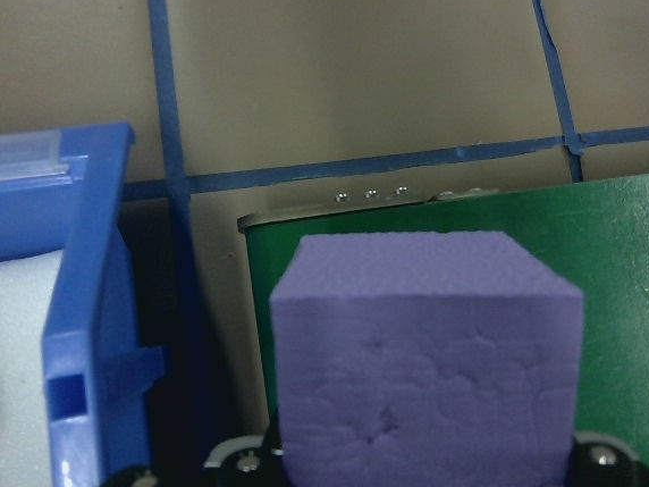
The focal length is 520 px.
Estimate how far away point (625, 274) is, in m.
0.251
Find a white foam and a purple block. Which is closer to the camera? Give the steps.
White foam: at (28, 277), depth ≈ 22.5 cm
Purple block: at (427, 347), depth ≈ 10.5 cm
Depths: 10.5 < 22.5
Closer to the camera: purple block
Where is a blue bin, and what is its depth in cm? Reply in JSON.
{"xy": [59, 200], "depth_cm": 21.1}
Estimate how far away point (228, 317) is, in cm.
27.1
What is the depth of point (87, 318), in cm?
13.7
